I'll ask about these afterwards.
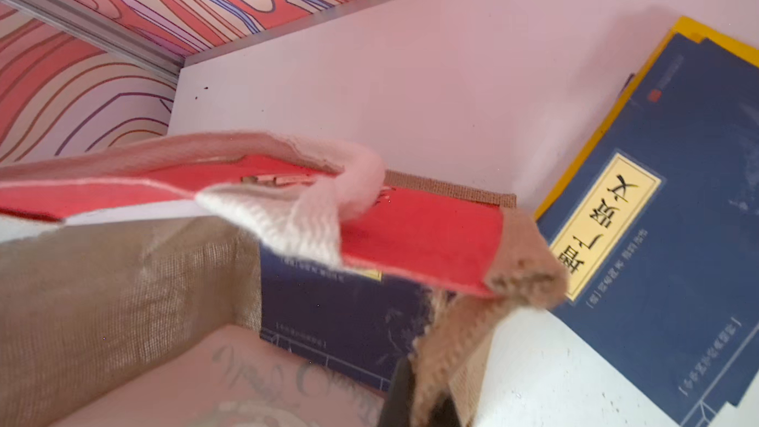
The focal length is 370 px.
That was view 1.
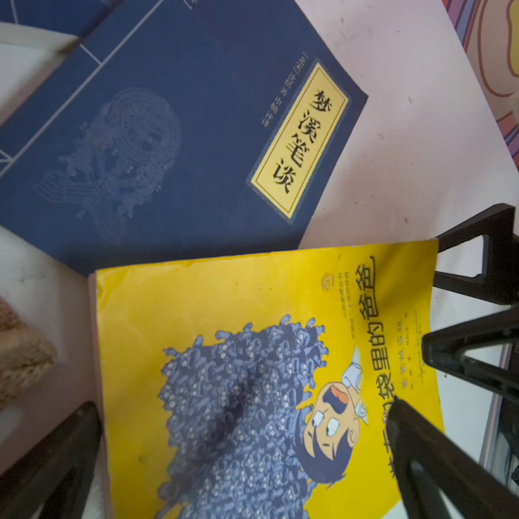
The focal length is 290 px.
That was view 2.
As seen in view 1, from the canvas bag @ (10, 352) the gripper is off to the right.
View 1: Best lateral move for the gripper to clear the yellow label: left.
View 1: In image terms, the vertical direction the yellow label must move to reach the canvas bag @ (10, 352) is down.
